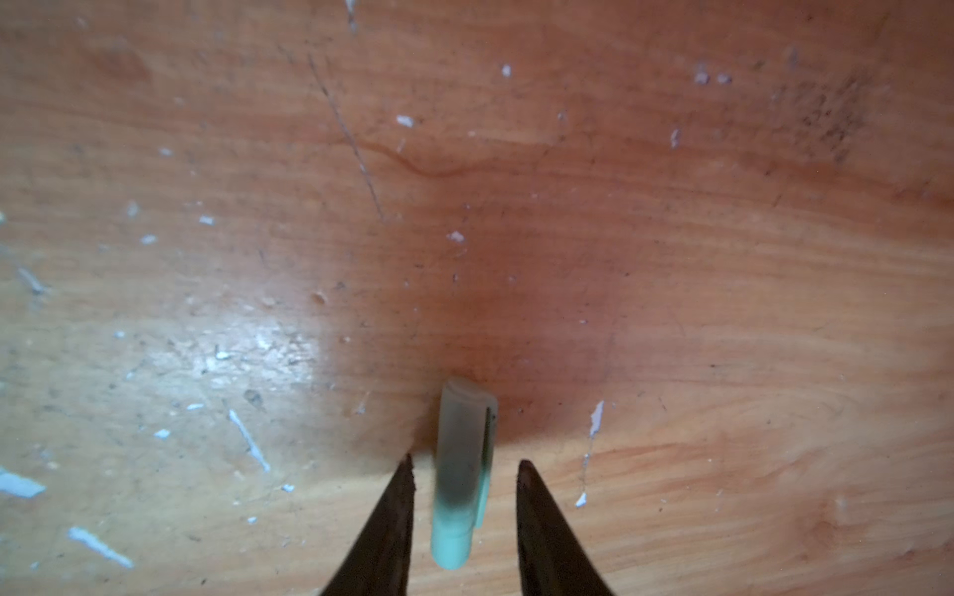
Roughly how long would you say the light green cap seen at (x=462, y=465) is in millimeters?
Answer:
That's around 56 millimeters.
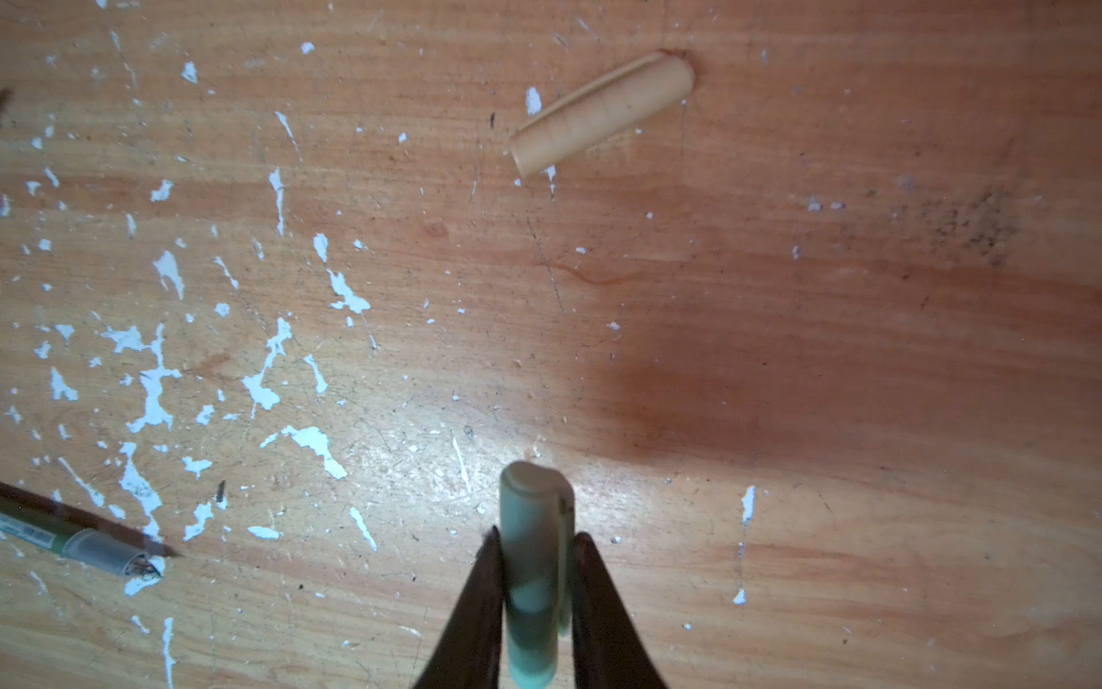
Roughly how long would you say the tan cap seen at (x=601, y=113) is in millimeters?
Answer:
That's around 58 millimeters.
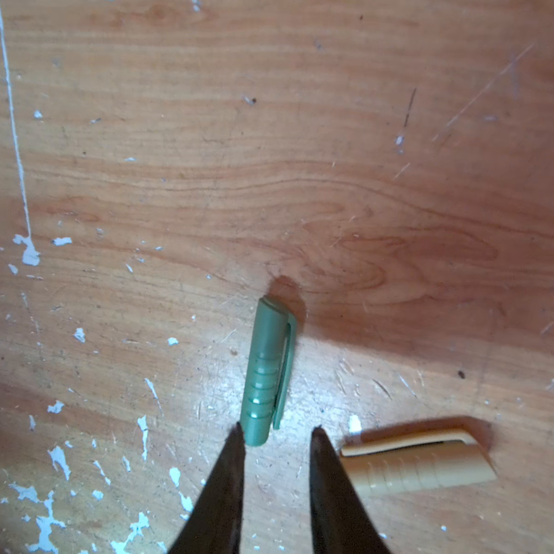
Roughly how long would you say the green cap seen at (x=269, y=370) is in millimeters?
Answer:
That's around 60 millimeters.
